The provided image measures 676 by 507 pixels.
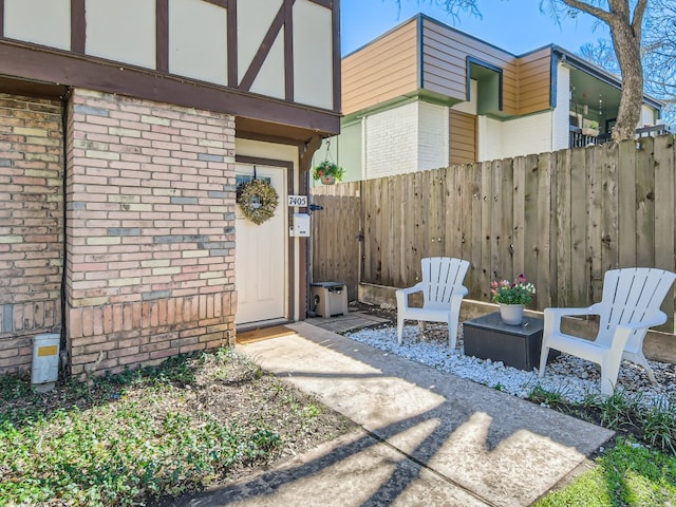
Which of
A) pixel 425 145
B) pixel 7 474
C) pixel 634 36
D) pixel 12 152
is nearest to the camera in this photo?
pixel 7 474

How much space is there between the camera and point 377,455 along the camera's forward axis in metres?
2.29

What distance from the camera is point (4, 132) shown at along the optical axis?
10.9 ft

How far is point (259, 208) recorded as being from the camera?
4.93 metres

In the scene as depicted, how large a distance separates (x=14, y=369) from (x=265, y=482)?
105 inches

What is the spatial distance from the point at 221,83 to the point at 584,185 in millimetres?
3793

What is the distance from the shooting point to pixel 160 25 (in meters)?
3.56

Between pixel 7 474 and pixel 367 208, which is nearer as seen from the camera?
pixel 7 474

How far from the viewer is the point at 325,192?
8.10m

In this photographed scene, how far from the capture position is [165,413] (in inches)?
109

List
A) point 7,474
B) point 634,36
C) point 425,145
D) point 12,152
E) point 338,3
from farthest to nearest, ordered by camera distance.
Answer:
point 425,145 → point 634,36 → point 338,3 → point 12,152 → point 7,474

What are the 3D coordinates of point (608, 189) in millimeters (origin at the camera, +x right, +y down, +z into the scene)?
(2693, -635, 4121)

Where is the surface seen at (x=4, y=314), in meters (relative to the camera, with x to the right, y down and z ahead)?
(-2.68, 0.49, 3.33)

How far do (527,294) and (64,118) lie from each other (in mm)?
4408

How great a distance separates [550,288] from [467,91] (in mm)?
5601

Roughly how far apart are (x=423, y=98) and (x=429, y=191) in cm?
359

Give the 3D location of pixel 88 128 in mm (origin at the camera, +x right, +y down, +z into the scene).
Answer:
(-1983, -994, 3291)

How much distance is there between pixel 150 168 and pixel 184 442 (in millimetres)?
2305

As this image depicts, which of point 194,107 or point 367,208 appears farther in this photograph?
point 367,208

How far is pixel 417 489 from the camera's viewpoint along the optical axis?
200 centimetres

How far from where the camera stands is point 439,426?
2.63 metres

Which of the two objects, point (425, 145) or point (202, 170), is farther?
point (425, 145)

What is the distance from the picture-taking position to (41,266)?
11.5 ft
